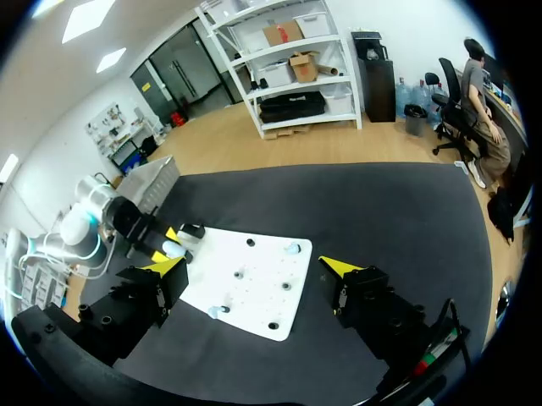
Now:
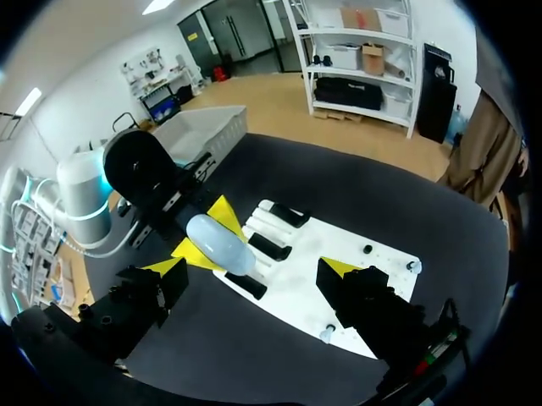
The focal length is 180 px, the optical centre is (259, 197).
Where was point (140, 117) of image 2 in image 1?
[112, 176]
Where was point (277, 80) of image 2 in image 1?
[229, 113]
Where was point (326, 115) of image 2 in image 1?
[276, 134]
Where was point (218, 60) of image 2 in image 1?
[174, 105]
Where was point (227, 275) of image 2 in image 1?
hidden
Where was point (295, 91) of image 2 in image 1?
[245, 120]
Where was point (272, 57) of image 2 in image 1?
[221, 91]
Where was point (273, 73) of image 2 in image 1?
[225, 106]
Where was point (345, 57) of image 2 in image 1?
[277, 75]
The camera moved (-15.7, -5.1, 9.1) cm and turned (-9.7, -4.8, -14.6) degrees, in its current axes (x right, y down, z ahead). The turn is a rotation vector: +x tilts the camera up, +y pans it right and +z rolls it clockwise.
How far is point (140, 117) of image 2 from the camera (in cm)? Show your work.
Match in image 1: (112, 176)
Lens distortion: too large to triangulate
Depth ≈ 309.4 cm
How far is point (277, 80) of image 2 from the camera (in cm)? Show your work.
Match in image 1: (229, 113)
Lens distortion: too large to triangulate
Depth ≈ 281.8 cm
